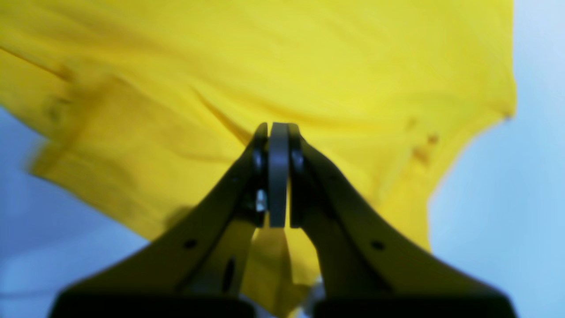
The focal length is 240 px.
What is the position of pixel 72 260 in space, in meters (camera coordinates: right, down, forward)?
(-0.137, 0.066, 0.155)

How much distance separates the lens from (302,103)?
0.182 m

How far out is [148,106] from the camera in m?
0.169

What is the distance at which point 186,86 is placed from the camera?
174 millimetres

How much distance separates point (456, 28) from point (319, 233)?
224 mm

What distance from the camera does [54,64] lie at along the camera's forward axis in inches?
6.45

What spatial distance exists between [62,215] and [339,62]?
22.2cm

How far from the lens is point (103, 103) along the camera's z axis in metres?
0.166

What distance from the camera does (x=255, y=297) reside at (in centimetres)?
16.8

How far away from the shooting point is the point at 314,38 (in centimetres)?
18.8

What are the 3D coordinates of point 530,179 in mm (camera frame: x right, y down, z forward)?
(205, 16, 198)

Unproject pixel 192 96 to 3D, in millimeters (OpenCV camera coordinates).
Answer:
(-65, -45, 174)

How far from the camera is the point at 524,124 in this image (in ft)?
0.659

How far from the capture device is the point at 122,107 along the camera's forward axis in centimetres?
16.8

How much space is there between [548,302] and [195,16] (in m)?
0.361

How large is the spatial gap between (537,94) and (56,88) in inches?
14.78

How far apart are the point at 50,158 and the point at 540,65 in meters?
0.391

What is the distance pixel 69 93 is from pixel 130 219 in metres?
0.096
